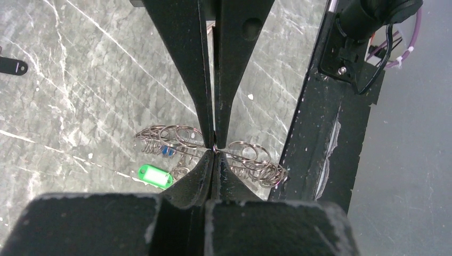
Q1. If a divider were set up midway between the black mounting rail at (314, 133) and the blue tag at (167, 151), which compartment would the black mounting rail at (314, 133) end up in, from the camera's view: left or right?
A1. right

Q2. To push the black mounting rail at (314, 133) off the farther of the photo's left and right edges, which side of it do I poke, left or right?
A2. right

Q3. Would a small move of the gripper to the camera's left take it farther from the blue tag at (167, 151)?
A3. no

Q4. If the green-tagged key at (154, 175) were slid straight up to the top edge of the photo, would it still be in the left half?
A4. yes

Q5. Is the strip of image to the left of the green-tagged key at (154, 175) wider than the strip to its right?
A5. no

